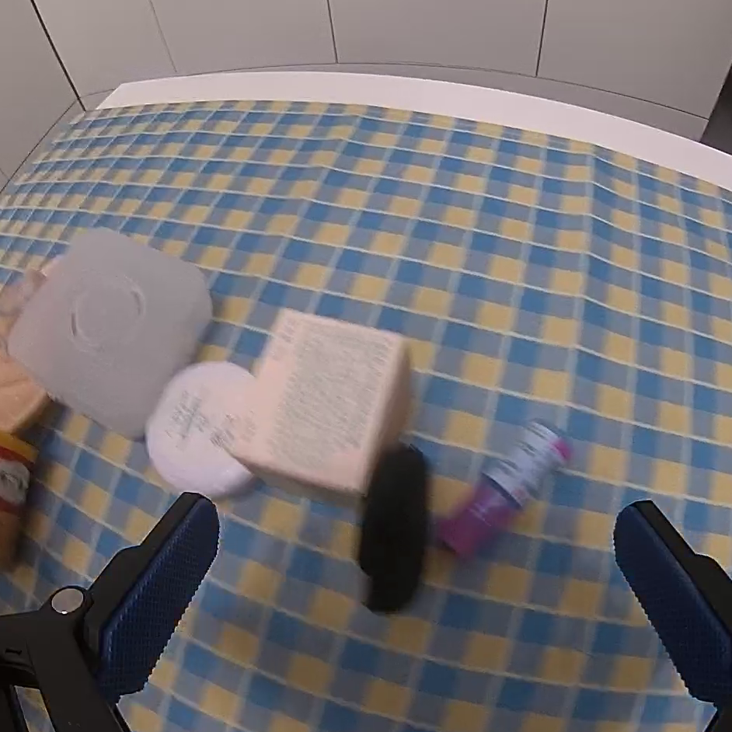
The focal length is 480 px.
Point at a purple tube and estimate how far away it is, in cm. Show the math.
Pixel: (511, 482)
Edges: (450, 548), (555, 431)
Size in pixels = √((555 − 450)² + (548 − 431)²) = 157 px
Actual size ≈ 5.6 cm
Distance from the camera = focal length × actual size / size in pixels = 480 × 5.6 / 157 = 17.1 cm
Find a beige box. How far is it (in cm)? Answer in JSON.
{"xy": [330, 394], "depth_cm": 14.0}
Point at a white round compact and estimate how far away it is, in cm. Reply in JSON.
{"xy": [200, 404], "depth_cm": 17.7}
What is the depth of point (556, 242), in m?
0.229
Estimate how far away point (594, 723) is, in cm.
13.2
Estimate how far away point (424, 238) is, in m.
0.232
